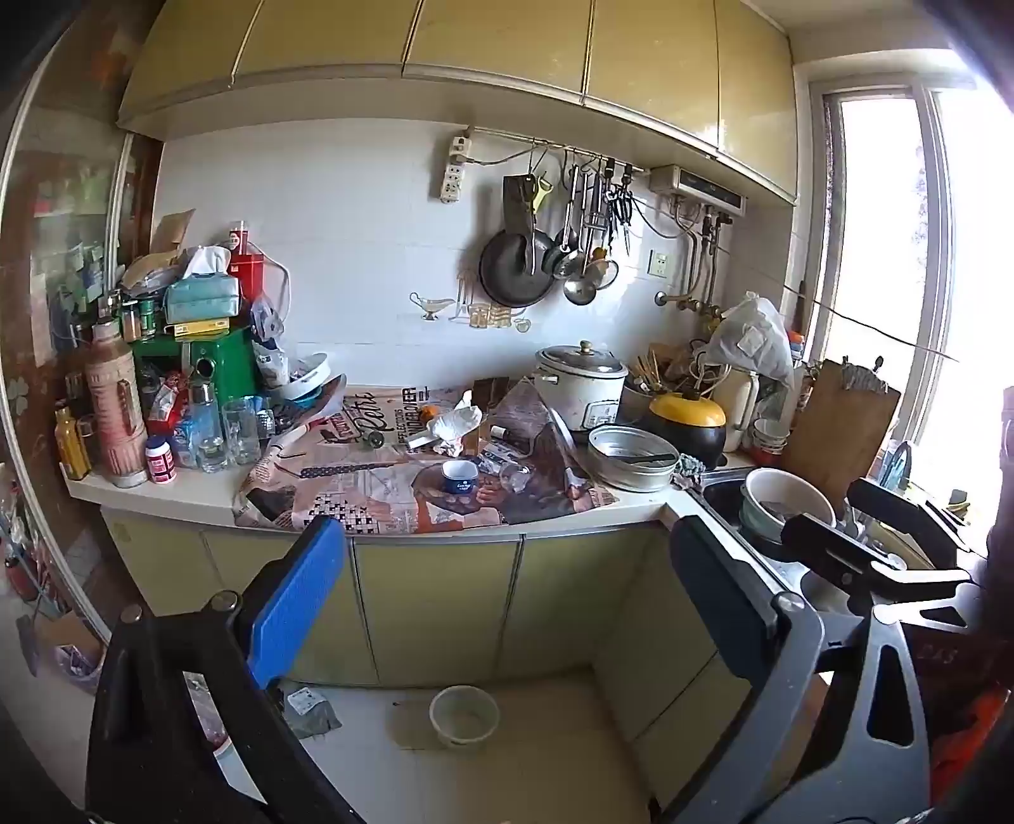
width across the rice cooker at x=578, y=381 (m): 0.23
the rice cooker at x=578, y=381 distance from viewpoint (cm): 95
